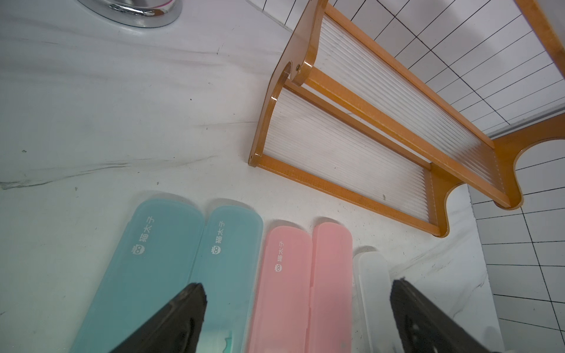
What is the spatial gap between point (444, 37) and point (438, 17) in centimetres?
5.5

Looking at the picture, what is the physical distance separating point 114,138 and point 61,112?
5.4 centimetres

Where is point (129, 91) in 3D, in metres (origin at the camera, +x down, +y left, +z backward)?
(-0.106, 0.214, -0.262)

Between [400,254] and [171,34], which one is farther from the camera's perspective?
[400,254]

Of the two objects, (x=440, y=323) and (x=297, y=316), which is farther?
(x=297, y=316)

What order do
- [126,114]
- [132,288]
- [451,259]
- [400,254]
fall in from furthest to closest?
[451,259], [400,254], [126,114], [132,288]

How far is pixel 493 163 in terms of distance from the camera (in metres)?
0.416

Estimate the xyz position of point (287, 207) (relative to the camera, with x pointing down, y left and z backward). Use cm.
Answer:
(4.7, 0.5, -32.7)

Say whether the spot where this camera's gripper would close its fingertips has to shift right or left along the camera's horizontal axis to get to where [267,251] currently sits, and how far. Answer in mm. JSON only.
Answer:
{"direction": "left", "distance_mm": 32}

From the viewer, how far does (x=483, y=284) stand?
0.556 meters

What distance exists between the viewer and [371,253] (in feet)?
1.265

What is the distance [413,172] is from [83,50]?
2.166ft

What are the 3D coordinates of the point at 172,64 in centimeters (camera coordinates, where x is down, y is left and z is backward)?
(-16.0, 18.0, -30.1)

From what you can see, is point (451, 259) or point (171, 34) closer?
point (171, 34)

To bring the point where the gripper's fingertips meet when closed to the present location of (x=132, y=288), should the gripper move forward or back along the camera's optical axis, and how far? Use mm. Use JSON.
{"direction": "forward", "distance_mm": 101}

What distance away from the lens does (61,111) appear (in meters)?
0.223

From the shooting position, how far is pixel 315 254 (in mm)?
314

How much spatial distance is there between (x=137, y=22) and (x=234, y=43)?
0.481ft

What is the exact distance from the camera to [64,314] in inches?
7.19

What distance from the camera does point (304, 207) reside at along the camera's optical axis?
1.121ft

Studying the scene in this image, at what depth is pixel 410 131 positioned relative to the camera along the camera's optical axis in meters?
0.294

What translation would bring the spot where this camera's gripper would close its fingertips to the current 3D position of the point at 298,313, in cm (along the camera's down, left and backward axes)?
(12.6, -1.1, -17.8)

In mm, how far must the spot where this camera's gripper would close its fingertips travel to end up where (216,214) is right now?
188

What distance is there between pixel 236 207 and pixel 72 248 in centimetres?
16.4

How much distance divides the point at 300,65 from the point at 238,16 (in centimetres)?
29.4

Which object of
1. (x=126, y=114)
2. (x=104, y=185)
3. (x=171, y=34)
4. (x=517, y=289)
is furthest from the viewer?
(x=517, y=289)

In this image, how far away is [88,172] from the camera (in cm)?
21.9
